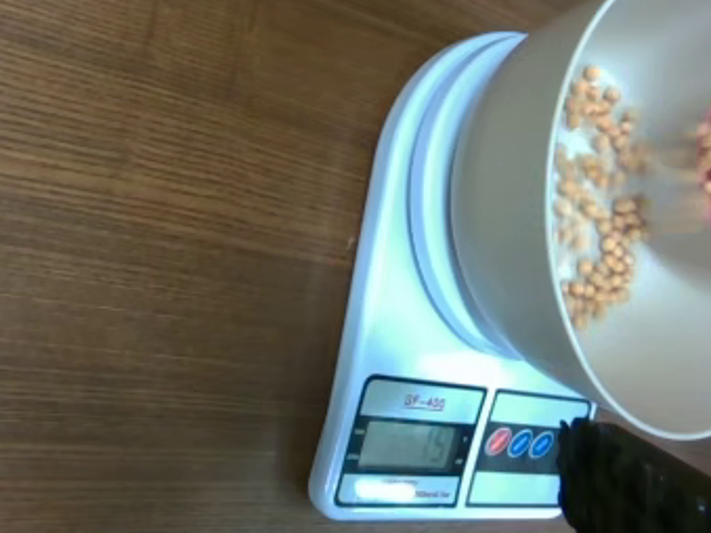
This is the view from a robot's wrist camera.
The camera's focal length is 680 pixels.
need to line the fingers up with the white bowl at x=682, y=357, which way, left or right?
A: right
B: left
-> A
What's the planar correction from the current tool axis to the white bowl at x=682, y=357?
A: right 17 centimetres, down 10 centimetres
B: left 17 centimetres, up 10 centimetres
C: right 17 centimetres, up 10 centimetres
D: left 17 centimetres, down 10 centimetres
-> A
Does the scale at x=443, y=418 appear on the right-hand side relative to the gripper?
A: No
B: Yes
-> B
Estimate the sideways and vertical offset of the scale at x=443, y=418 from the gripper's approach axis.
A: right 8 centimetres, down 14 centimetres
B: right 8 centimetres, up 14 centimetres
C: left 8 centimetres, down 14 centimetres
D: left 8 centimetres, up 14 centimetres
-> A
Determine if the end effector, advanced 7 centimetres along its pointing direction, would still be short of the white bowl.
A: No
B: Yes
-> B
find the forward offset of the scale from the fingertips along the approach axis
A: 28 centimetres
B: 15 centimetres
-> B
